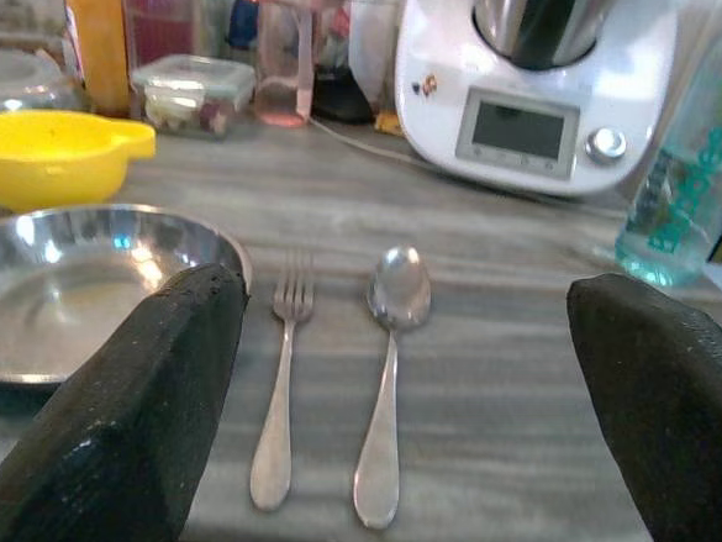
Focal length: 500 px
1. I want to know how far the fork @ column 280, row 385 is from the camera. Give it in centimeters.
25.9 centimeters.
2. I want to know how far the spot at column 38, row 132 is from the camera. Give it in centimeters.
38.0 centimeters.
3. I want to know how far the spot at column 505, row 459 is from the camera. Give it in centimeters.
24.7 centimeters.
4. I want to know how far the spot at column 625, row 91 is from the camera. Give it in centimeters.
55.4 centimeters.
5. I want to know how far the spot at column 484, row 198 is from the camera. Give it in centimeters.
54.0 centimeters.
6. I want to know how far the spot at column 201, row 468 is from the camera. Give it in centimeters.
8.0 centimeters.
